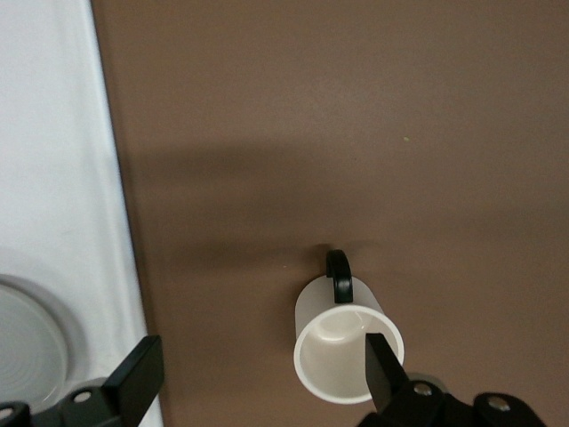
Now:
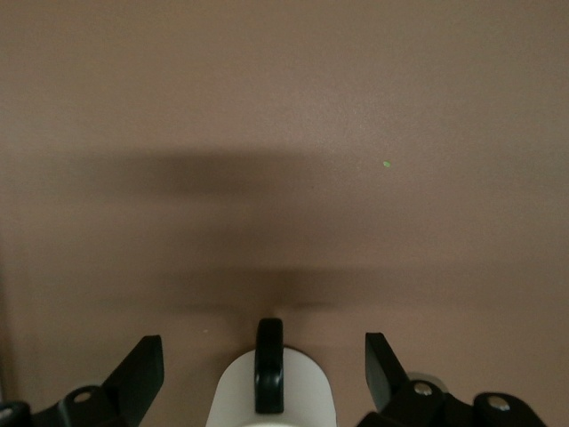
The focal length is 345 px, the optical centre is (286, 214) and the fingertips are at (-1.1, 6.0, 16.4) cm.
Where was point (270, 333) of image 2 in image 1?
[338, 257]
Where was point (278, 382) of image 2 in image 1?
[349, 284]
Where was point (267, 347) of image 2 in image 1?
[338, 265]
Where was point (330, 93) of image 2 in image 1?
[349, 85]
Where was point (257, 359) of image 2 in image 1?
[333, 273]
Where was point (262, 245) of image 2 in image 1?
[320, 203]
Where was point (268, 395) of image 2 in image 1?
[342, 292]
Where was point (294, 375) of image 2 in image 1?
[357, 284]
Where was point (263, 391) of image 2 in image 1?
[339, 291]
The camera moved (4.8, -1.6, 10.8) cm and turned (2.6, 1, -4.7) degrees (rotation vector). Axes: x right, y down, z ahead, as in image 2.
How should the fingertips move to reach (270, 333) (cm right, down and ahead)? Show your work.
Same point in image 1: (338, 257)
Lens distortion: small
Without the rotation = (338, 257) rotated by (-2.6, -1, 4.7) degrees = (328, 277)
Disparity in x = 328 - 270 = 58 px
Pixels from centre = 328 - 286 = 42 px
Depth = (focal length × move right - pixels from centre × move ahead) / disparity = (345 × 4.8 - 42 × 10.8) / 58 = (1656 - 453.6) / 58 = 1202.4 / 58 = 20.7 cm
Right of the camera = (x - centre x) × depth / focal length = (270 - 286) × 20.7 / 345 = -1.0 cm
Down from the camera = (y - centre y) × depth / focal length = (333 - 214) × 20.7 / 345 = 7.1 cm
From the fingertips = (right, down, depth) - fingertips = (-1.0, 7.1, 20.7) - (-1.1, 6.0, 16.4) = (0.1, 1.1, 4.3) cm
If I closed now, would that point be between the fingertips? no
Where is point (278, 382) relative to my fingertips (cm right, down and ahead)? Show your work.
Same point in image 1: (349, 284)
Lens distortion: small
Without the rotation = (349, 284) rotated by (-2.6, -1, 4.7) degrees = (337, 305)
Disparity in y = 305 - 382 = -77 px
Pixels from centre = 305 - 214 = 91 px
Depth = (focal length × move down - pixels from centre × move ahead) / disparity = (345 × (-1.6) - 91 × 10.8) / (-77) = (-552 - 982.8) / (-77) = -1534.8 / (-77) = 19.9 cm
Right of the camera = (x - centre x) × depth / focal length = (278 - 286) × 19.9 / 345 = -0.5 cm
Down from the camera = (y - centre y) × depth / focal length = (382 - 214) × 19.9 / 345 = 9.7 cm
From the fingertips = (right, down, depth) - fingertips = (-0.5, 9.7, 19.9) - (-1.1, 6.0, 16.4) = (0.6, 3.7, 3.5) cm
If I closed now, would that point be between the fingertips? no
